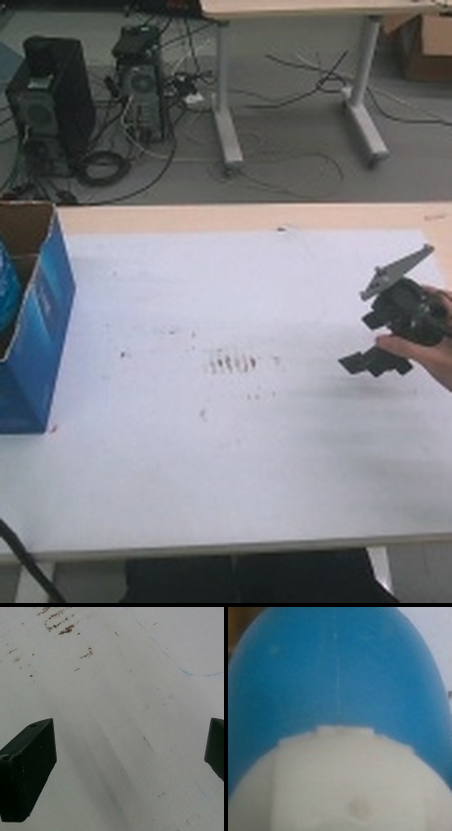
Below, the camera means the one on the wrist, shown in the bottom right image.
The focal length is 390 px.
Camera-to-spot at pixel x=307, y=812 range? Roughly 0.055 m.
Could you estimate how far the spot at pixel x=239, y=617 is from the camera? Roughly 0.310 m.
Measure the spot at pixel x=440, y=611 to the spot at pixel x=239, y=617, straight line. Roughly 0.185 m.
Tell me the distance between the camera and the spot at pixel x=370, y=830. Roughly 0.055 m.
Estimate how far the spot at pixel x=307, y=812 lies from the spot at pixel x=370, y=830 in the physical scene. Roughly 0.009 m.
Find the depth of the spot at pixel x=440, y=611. Roughly 0.379 m.
